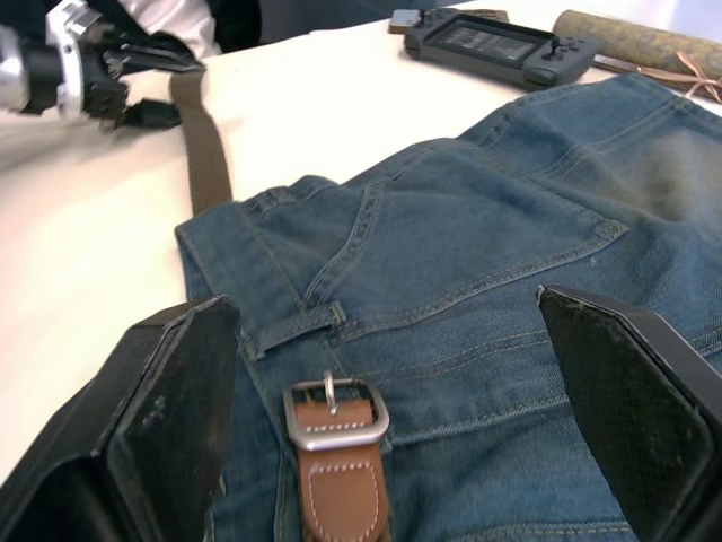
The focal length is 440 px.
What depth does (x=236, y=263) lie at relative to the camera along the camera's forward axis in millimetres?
267

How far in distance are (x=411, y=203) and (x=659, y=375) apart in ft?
0.81

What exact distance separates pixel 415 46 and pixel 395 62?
0.03m

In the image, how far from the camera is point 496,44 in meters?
0.47

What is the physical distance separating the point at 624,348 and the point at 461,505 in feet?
0.38

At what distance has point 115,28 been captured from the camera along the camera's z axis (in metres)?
0.35

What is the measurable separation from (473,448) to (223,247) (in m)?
0.18

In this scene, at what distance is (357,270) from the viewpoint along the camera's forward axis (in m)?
0.26

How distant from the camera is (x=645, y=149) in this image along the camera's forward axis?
13.43 inches

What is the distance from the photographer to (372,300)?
0.791 ft

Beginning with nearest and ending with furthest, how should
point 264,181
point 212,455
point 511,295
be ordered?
point 212,455 → point 511,295 → point 264,181

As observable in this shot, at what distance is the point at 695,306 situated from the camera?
224 millimetres

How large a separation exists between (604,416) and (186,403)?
0.07 m

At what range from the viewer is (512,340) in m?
0.22

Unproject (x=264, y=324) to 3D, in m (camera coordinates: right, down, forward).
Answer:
(-0.049, 0.031, 0.232)

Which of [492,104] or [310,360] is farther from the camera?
[492,104]

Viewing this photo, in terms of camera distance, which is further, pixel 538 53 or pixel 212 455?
pixel 538 53

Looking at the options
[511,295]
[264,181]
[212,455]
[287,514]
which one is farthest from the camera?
[264,181]

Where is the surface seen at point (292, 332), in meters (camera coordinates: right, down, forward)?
(-0.033, 0.034, 0.225)

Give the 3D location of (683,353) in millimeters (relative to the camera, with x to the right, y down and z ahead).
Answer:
(48, 13, 64)

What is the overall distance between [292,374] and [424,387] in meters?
0.06

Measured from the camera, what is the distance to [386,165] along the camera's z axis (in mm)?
335
